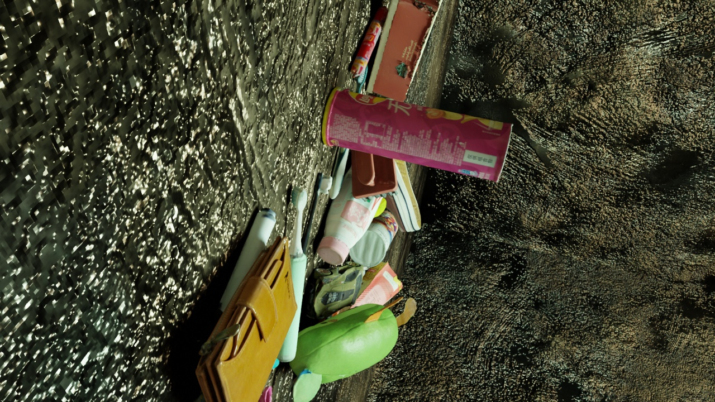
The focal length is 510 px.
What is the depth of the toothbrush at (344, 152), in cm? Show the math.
Edge pixels: (363, 70), (333, 199)
Physical size across the line of sight: about 17.9 cm
Size in the image = sqrt((363 - 333)^2 + (199 - 70)^2) = 132 px
Distance = focal length * physical size / size in the image = 510 * 17.9 / 132 = 69.2 cm
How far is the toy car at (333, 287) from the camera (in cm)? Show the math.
Edge pixels: (323, 268), (323, 319)
Physical size across the line of sight: about 7.8 cm
Size in the image = 319 - 268 = 51 px
Distance = focal length * physical size / size in the image = 510 * 7.8 / 51 = 78.0 cm
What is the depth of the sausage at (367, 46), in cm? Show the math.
Edge pixels: (384, 6), (353, 77)
Physical size across the line of sight: about 10.5 cm
Size in the image = sqrt((384 - 353)^2 + (77 - 6)^2) = 77 px
Distance = focal length * physical size / size in the image = 510 * 10.5 / 77 = 69.5 cm
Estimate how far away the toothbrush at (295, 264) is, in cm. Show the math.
Edge pixels: (303, 188), (287, 362)
Physical size across the line of sight: about 19.5 cm
Size in the image = sqrt((303 - 287)^2 + (362 - 188)^2) = 175 px
Distance = focal length * physical size / size in the image = 510 * 19.5 / 175 = 56.8 cm
